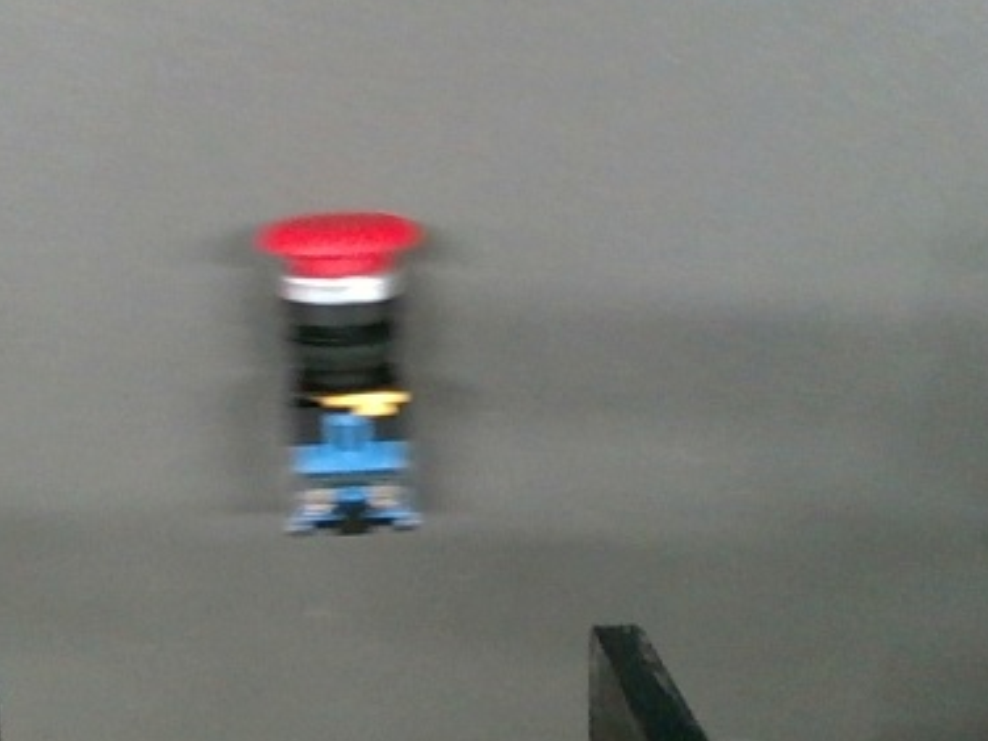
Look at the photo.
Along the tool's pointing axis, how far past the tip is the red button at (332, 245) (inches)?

3.2 inches.

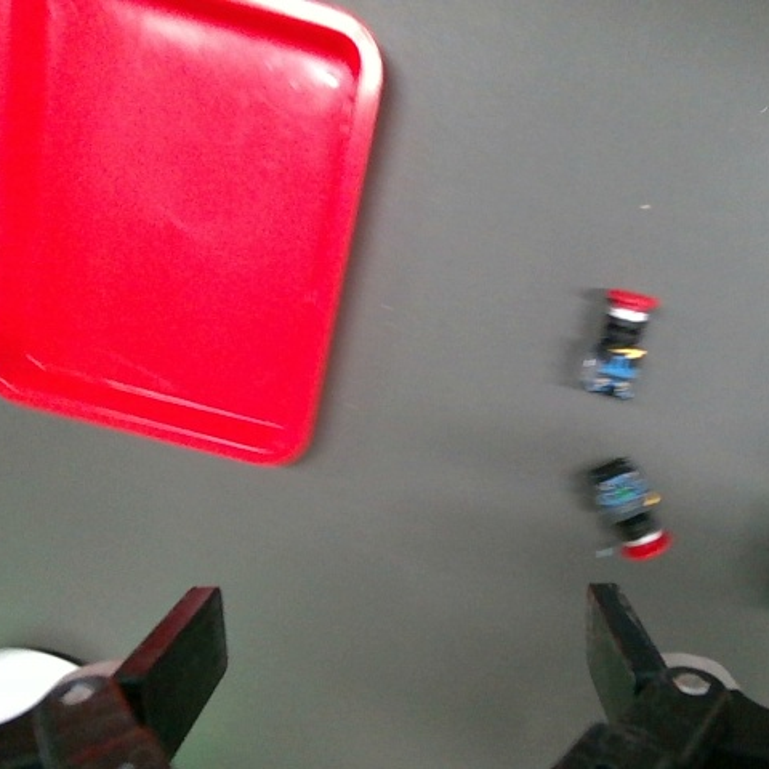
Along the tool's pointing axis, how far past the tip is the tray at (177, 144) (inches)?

12.3 inches.

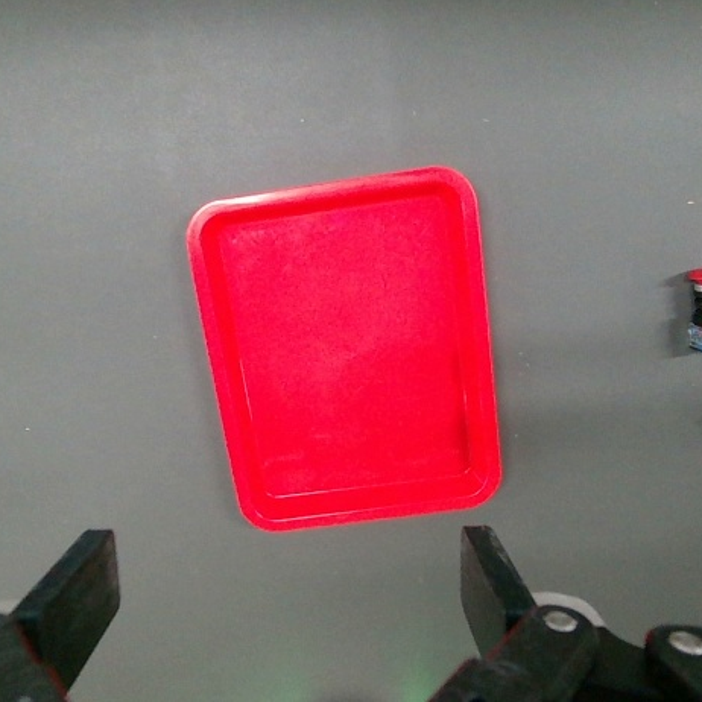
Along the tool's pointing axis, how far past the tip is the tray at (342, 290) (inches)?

16.5 inches.

